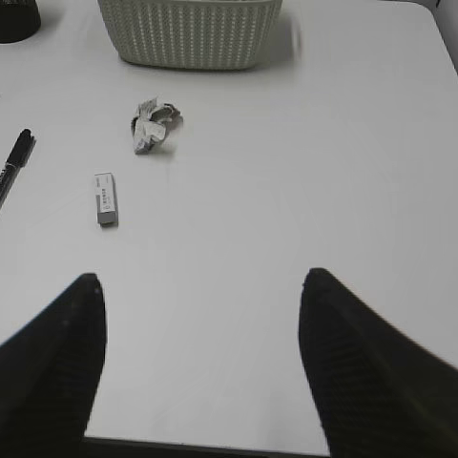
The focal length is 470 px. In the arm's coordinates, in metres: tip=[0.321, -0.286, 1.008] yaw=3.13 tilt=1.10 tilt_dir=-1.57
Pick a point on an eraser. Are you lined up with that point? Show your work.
Eraser: pixel (105, 199)
Where the gripper would land, going straight down: below the image
Error right in the image ≈ -0.088 m
Error up in the image ≈ 0.213 m
Image right, in the arm's axes = (cos(yaw), sin(yaw)) = (cos(3.13), sin(3.13)) = (-1.000, 0.012)
Image up, in the arm's axes = (-sin(yaw), cos(yaw)) = (-0.012, -1.000)
Move = error right × image right + error up × image up = -0.088 × (-1.000, 0.012) + 0.213 × (-0.012, -1.000) = (0.085, -0.214) m
Target = tip + move = (0.321, -0.286) + (0.085, -0.214) = (0.406, -0.500) m
Length of the move = √(0.085² + (-0.214)²) = 0.230 m
Lined up (within 0.02 m)? 0.230 ≥ 0.02, so no
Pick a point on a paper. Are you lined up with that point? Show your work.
Paper: pixel (154, 122)
Where the gripper would land, going straight down: below the image
Error right in the image ≈ -0.049 m
Error up in the image ≈ 0.300 m
Image right, in the arm's axes = (cos(yaw), sin(yaw)) = (cos(3.13), sin(3.13)) = (-1.000, 0.012)
Image up, in the arm's axes = (-sin(yaw), cos(yaw)) = (-0.012, -1.000)
Move = error right × image right + error up × image up = -0.049 × (-1.000, 0.012) + 0.300 × (-0.012, -1.000) = (0.045, -0.301) m
Target = tip + move = (0.321, -0.286) + (0.045, -0.301) = (0.366, -0.587) m
Length of the move = √(0.045² + (-0.301)²) = 0.304 m
Lined up (within 0.02 m)? 0.304 ≥ 0.02, so no
